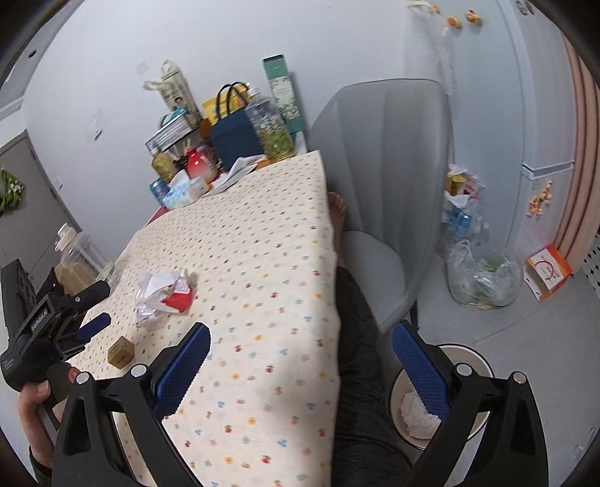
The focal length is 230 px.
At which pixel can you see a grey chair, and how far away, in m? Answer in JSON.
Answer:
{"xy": [379, 169], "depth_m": 0.558}

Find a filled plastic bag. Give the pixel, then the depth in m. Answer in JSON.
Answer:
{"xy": [484, 277], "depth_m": 0.682}

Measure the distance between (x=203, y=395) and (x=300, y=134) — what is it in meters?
0.88

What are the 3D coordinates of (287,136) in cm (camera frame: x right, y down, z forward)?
(-3.7, -33.6, 58.2)

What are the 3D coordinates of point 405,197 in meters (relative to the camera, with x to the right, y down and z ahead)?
(0.243, -0.137, 0.479)

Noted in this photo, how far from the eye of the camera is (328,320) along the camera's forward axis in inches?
9.40

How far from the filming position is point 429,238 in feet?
1.31

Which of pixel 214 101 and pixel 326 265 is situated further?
pixel 214 101

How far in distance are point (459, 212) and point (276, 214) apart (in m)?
0.80

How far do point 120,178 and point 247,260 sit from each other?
1.31 m

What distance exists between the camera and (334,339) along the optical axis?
234mm

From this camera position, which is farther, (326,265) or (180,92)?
(180,92)

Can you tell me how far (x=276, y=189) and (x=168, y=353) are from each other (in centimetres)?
43.6

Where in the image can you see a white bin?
[471, 360]

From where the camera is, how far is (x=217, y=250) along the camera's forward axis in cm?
37.8

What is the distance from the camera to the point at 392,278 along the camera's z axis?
1.854ft

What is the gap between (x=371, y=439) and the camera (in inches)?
8.38

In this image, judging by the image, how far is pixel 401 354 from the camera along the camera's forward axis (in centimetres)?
9.3

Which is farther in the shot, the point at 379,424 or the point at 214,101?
the point at 214,101

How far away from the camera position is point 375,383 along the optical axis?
30.5 centimetres
